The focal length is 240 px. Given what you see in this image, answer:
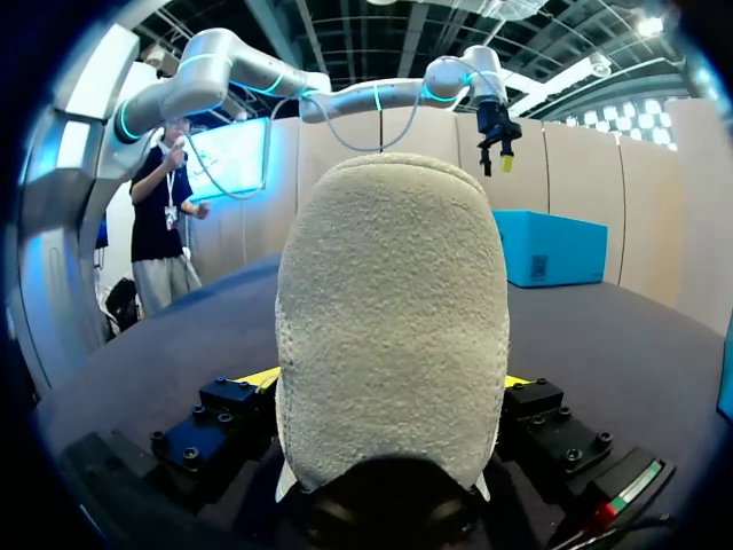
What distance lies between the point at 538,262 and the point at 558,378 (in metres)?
0.300

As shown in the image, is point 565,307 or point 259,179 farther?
point 259,179

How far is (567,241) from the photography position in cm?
37.7

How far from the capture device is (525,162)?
5.170 feet

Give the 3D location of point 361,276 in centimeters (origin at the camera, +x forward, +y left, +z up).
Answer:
(5.4, 0.5, 0.1)

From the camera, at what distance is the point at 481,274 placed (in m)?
0.058

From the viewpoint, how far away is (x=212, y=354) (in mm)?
185

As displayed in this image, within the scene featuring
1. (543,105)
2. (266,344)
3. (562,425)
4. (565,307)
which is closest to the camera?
(562,425)

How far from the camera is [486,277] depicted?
0.058 m

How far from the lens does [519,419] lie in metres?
0.062

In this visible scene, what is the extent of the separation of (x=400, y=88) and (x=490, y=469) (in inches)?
30.28

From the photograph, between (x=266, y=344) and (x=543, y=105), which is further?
(x=543, y=105)

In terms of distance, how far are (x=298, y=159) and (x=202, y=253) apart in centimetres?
124.0

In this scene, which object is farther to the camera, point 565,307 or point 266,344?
point 565,307

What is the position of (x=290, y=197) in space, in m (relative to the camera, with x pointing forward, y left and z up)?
(1.819, 0.769, 0.703)

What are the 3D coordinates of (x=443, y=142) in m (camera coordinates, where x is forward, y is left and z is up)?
(1.669, -0.492, 1.123)

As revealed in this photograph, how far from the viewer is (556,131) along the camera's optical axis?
138.5cm

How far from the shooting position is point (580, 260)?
39.3 cm

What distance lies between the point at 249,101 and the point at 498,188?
459.3 centimetres

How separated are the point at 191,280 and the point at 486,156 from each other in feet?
4.757

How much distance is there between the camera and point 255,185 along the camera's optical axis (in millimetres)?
1674

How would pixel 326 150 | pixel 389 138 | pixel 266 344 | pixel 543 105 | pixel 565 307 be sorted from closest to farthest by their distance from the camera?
pixel 266 344 < pixel 565 307 < pixel 389 138 < pixel 326 150 < pixel 543 105

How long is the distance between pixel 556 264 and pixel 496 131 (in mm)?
328
